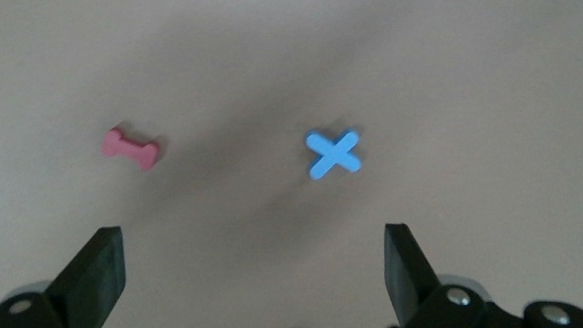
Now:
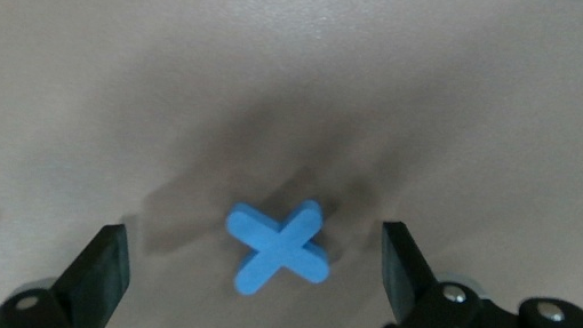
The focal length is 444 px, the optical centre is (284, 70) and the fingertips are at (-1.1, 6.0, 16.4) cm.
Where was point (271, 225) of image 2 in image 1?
[329, 142]
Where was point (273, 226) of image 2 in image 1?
[330, 142]
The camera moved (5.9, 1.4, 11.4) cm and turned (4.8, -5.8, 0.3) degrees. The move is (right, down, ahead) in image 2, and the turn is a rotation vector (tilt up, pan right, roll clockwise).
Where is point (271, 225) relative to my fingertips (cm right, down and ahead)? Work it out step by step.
Same point in image 1: (329, 142)
Lens distortion: small
With the camera's turn undone = (329, 142) rotated by (-4.8, 5.8, -0.3) degrees = (377, 182)
Parallax in x = 377 − 271 = 106 px
Pixels from centre = 377 − 284 = 93 px
Depth = (focal length × move right − pixels from centre × move ahead) / parallax = (444 × 5.9 − 93 × 11.4) / 106 = (2619.6 − 1060.2) / 106 = 1559.4 / 106 = 14.7 cm
Right of the camera = (x − centre x) × depth / focal length = (271 − 284) × 14.7 / 444 = -0.4 cm
Down from the camera = (y − centre y) × depth / focal length = (225 − 70) × 14.7 / 444 = 5.1 cm
Offset = (right, down, depth) − fingertips = (-0.4, 5.1, 14.7) − (-1.1, 6.0, 16.4) = (0.7, -0.9, -1.7) cm
Between the fingers? yes
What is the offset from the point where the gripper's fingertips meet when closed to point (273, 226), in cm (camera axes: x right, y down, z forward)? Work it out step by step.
Same point in image 1: (330, 142)
Lens distortion: small
With the camera's turn undone = (330, 142) rotated by (-4.8, 5.8, -0.3) degrees = (378, 182)
Parallax in x = 378 − 273 = 105 px
Pixels from centre = 378 − 284 = 94 px
Depth = (focal length × move right − pixels from centre × move ahead) / parallax = (444 × 5.9 − 94 × 11.4) / 105 = (2619.6 − 1071.6) / 105 = 1548 / 105 = 14.7 cm
Right of the camera = (x − centre x) × depth / focal length = (273 − 284) × 14.7 / 444 = -0.4 cm
Down from the camera = (y − centre y) × depth / focal length = (226 − 70) × 14.7 / 444 = 5.2 cm
Offset = (right, down, depth) − fingertips = (-0.4, 5.2, 14.7) − (-1.1, 6.0, 16.4) = (0.7, -0.8, -1.7) cm
Between the fingers? yes
